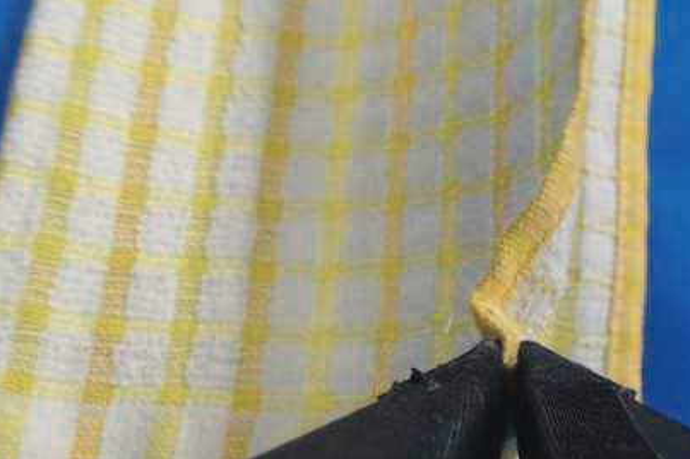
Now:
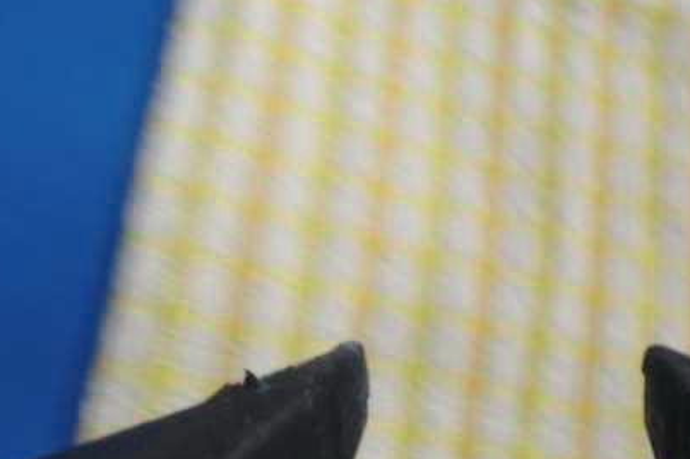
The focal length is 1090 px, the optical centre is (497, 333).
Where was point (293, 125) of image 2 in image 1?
out of view
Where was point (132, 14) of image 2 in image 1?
out of view
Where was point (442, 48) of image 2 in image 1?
out of view
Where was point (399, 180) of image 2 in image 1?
[310, 48]
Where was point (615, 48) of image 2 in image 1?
out of view
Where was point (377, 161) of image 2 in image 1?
[285, 29]
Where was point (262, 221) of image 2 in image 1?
[162, 88]
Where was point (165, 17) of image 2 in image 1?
out of view
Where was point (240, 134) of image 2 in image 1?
out of view
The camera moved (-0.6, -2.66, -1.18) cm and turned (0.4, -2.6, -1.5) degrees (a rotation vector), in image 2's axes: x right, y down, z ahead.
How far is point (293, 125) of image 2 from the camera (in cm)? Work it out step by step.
Match in image 1: out of view, so can't triangulate
Depth by eye ≈ 25.2 cm
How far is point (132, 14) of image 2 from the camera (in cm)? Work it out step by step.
Match in image 1: out of view, so can't triangulate
Depth by eye ≈ 25.3 cm
